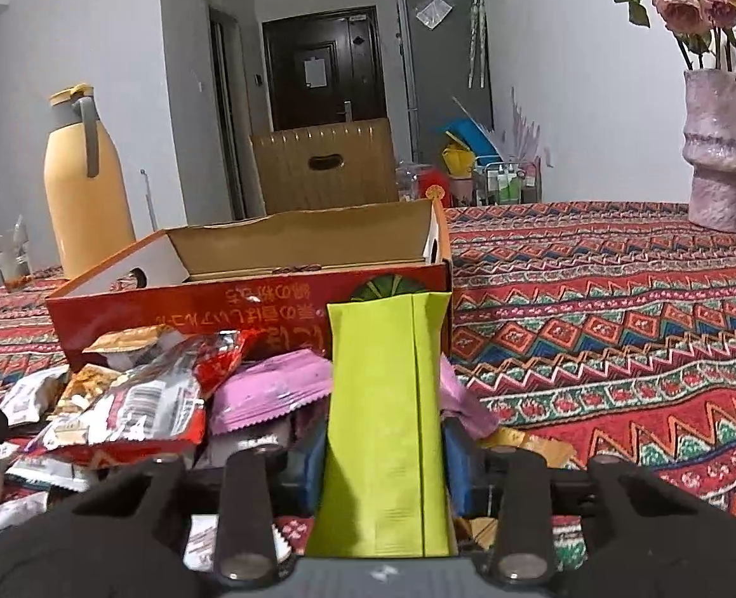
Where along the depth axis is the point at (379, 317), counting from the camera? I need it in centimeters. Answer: 17 centimeters
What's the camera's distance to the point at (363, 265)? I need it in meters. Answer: 0.52 meters
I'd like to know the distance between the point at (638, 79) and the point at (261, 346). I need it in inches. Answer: 46 inches
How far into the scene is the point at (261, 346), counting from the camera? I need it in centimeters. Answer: 32 centimeters
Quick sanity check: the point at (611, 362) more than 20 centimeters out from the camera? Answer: Yep
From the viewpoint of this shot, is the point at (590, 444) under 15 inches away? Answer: Yep
